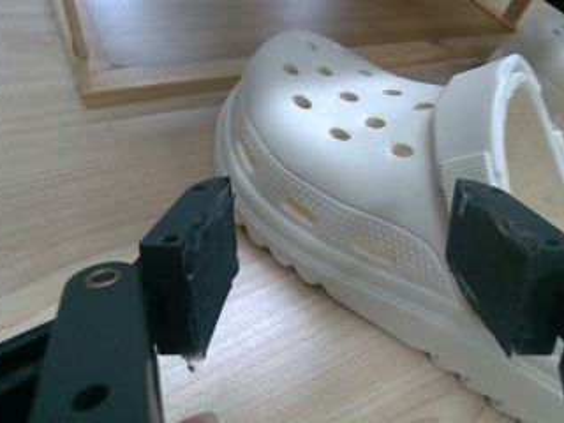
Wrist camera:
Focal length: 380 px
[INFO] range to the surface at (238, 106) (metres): 0.189
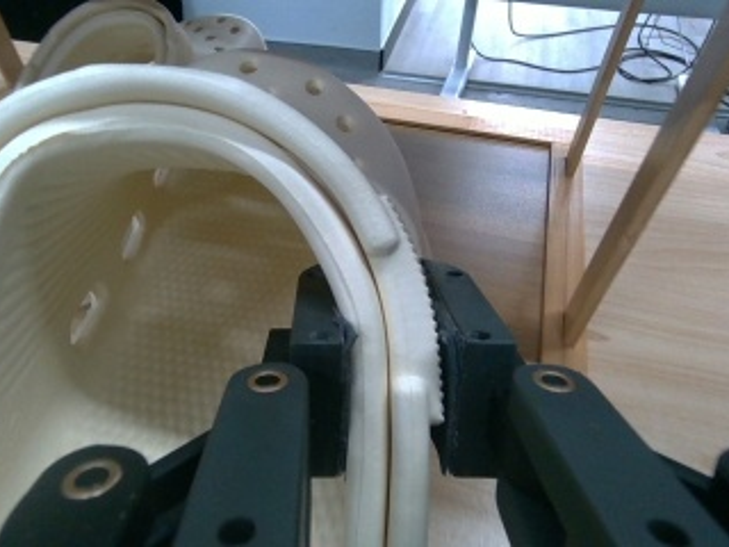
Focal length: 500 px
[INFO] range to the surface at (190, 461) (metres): 0.064
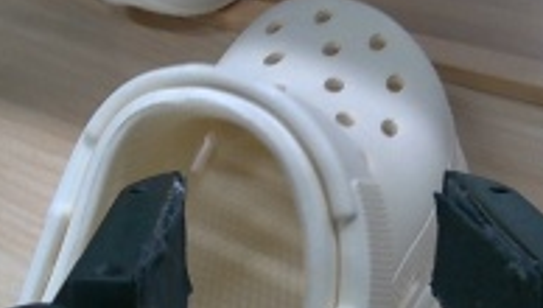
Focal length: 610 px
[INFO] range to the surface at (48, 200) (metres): 0.268
